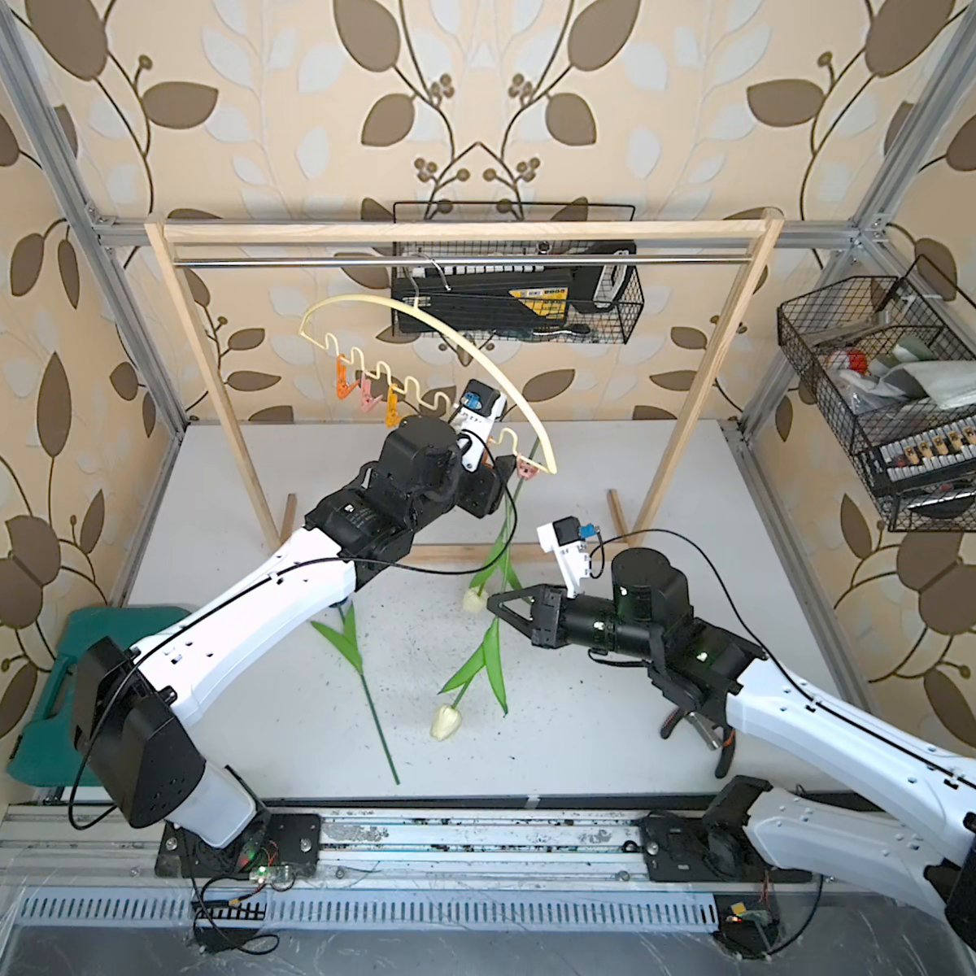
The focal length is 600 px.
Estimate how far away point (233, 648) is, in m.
0.45
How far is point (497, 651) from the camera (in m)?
0.72
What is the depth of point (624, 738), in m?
0.84
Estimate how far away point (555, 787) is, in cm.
80.3
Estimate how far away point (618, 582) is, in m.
0.59
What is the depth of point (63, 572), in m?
0.90
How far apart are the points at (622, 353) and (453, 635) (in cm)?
61.6
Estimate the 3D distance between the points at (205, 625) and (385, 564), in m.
0.17
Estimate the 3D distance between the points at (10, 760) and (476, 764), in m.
0.62
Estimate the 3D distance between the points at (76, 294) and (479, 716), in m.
0.89
